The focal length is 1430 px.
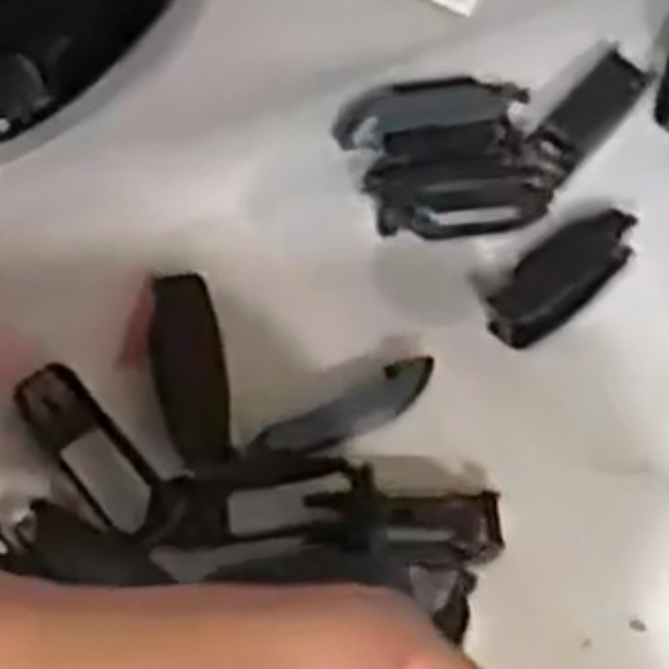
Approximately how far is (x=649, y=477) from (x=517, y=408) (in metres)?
0.040

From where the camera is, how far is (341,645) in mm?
209

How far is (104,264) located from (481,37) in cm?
12.7

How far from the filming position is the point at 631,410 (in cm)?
38.5

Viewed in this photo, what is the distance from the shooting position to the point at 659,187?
16.02 inches

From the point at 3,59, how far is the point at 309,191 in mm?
96

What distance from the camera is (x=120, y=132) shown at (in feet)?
1.297

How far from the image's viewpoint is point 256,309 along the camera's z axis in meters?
0.387

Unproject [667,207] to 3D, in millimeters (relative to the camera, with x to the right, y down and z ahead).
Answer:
(96, -37, 406)

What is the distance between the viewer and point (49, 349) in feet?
1.225

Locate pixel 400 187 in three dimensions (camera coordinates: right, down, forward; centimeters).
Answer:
(1.8, -4.1, 39.3)

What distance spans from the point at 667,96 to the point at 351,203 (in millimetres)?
99

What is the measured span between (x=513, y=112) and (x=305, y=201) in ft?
0.213

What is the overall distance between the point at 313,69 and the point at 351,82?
0.012 metres

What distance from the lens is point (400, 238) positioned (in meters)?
0.400

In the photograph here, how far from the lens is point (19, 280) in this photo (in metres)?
0.377

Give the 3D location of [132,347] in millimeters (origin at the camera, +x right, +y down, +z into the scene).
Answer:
(-52, 3, 376)

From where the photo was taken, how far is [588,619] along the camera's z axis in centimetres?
36.2
